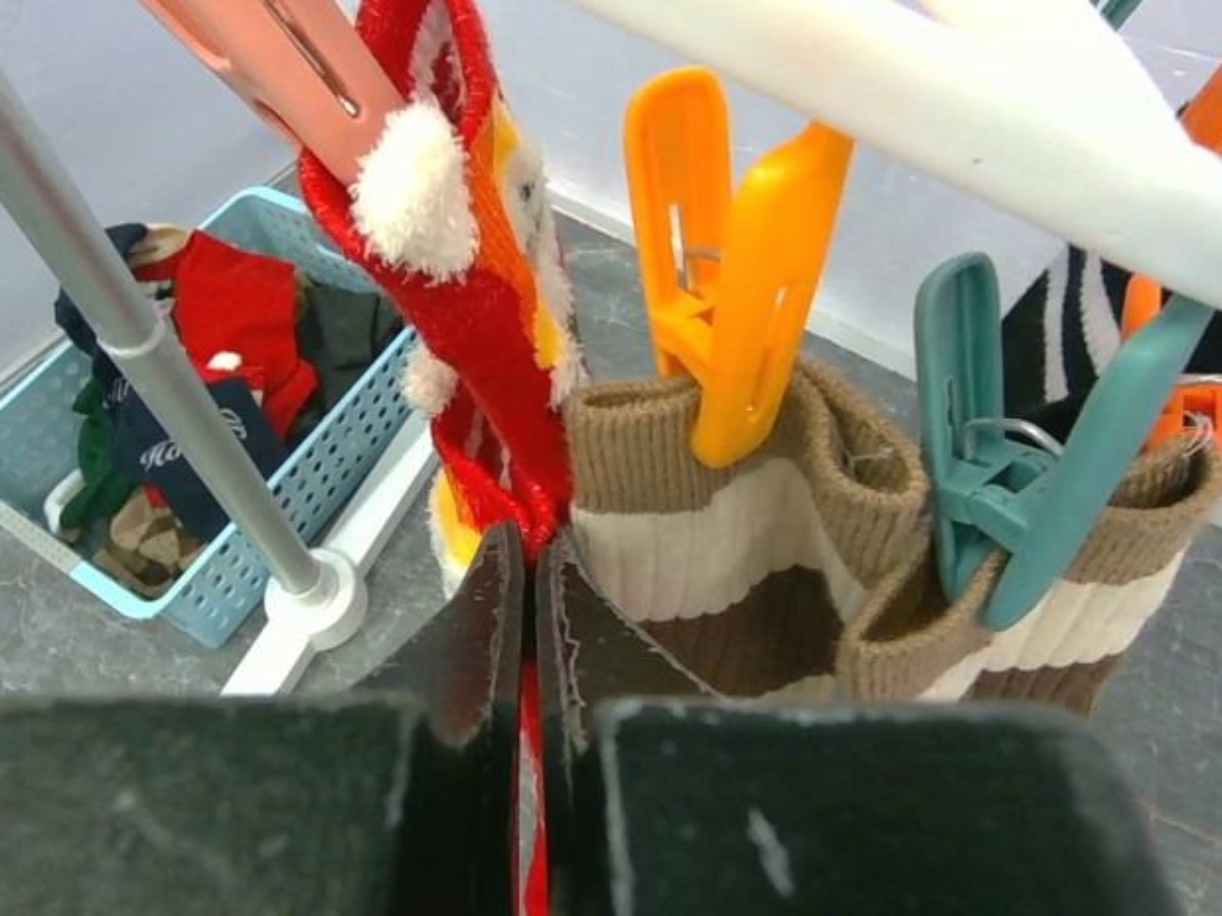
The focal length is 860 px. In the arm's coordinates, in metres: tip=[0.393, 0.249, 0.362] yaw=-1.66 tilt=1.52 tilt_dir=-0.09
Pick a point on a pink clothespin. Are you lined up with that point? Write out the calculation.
Pink clothespin: at (259, 18)
Where the gripper would land if it went straight down: (533, 541)
Offset right in the picture ≈ -0.022 m
Offset up in the picture ≈ 0.019 m
Picture right, in the arm's axes = (cos(yaw), sin(yaw)) = (cos(-1.66), sin(-1.66)) = (-0.089, -0.996)
Picture up, in the arm's axes = (-sin(yaw), cos(yaw)) = (0.996, -0.089)
Move = offset right × picture right + offset up × picture up = -0.022 × (-0.089, -0.996) + 0.019 × (0.996, -0.089) = (0.021, 0.020) m
New position = tip + move = (0.393, 0.249) + (0.021, 0.020) = (0.414, 0.269) m
Distance to move = √(0.021² + 0.020²) = 0.029 m
Lined up (within 0.02 m)? 0.029 ≥ 0.02, so no
